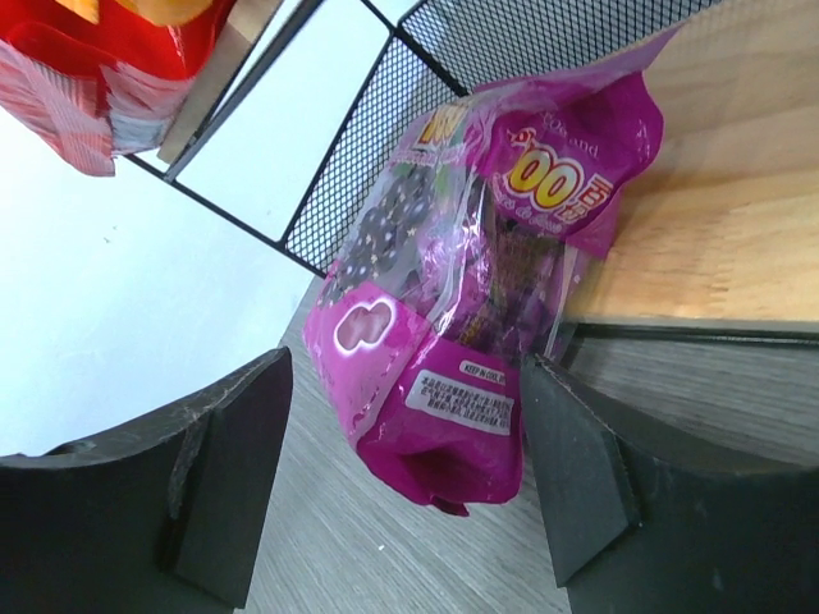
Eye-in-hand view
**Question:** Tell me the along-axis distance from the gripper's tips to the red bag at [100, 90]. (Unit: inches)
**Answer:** 1.6 inches.

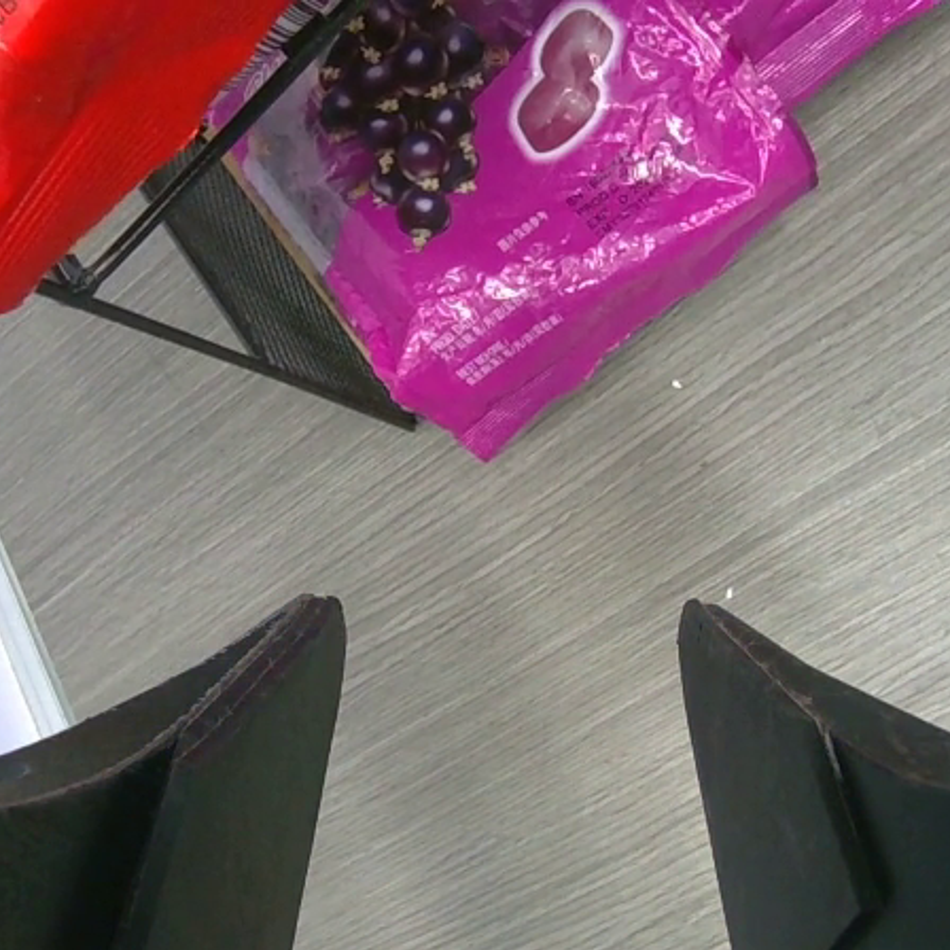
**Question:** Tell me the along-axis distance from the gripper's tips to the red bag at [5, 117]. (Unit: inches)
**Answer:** 1.3 inches.

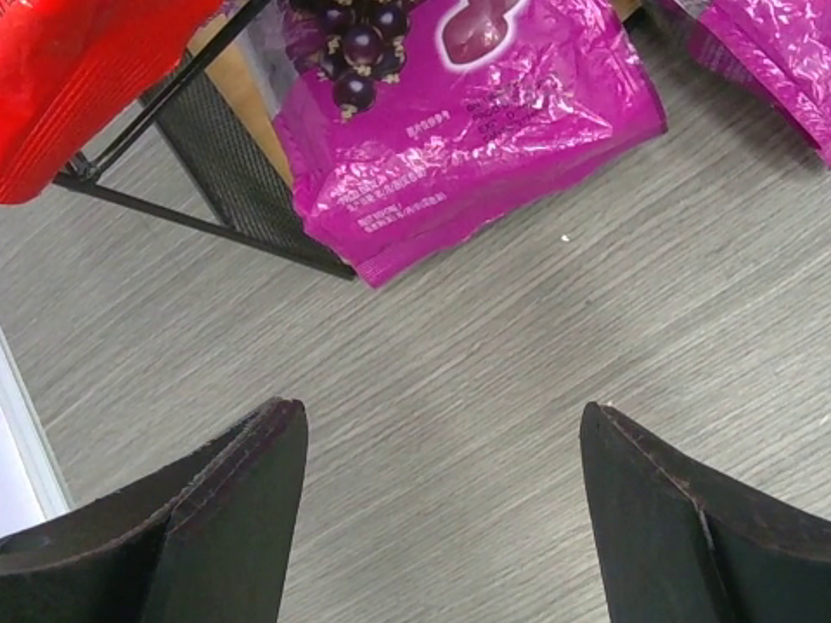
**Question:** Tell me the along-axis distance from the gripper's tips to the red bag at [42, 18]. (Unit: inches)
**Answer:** 1.2 inches.

